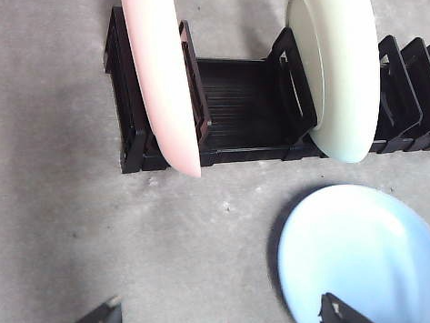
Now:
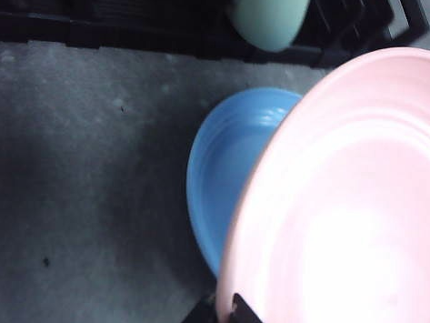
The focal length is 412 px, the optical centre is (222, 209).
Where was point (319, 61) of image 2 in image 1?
[384, 148]
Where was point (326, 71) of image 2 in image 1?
[391, 155]
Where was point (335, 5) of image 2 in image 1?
[397, 107]
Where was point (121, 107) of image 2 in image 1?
[227, 208]
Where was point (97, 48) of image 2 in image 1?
[211, 165]
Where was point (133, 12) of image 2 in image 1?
[235, 133]
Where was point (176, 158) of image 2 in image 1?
[268, 244]
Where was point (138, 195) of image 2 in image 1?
[241, 275]
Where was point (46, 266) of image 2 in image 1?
out of view
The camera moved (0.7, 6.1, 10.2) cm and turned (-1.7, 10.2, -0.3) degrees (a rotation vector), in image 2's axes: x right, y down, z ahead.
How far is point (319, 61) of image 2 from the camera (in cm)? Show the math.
Same point in image 1: (384, 148)
Lens distortion: small
Without the rotation = (384, 148) rotated by (1.7, -10.2, 0.3) degrees = (305, 140)
Disparity in y = 140 - 61 = 79 px
Pixels from centre = 140 - 209 = -69 px
Depth = (focal length * move down - pixels from centre * move ahead) / disparity = (412 * 6.1 - (-69) * 10.2) / 79 = (2513.2 - (-703.8)) / 79 = 3217 / 79 = 40.7 cm
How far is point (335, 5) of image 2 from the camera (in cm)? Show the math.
Same point in image 1: (397, 107)
Lens distortion: small
Without the rotation = (397, 107) rotated by (1.7, -10.2, 0.3) degrees = (317, 101)
Disparity in y = 101 - 5 = 96 px
Pixels from centre = 101 - 209 = -108 px
Depth = (focal length * move down - pixels from centre * move ahead) / disparity = (412 * 6.1 - (-108) * 10.2) / 96 = (2513.2 - (-1101.6)) / 96 = 3614.8 / 96 = 37.7 cm
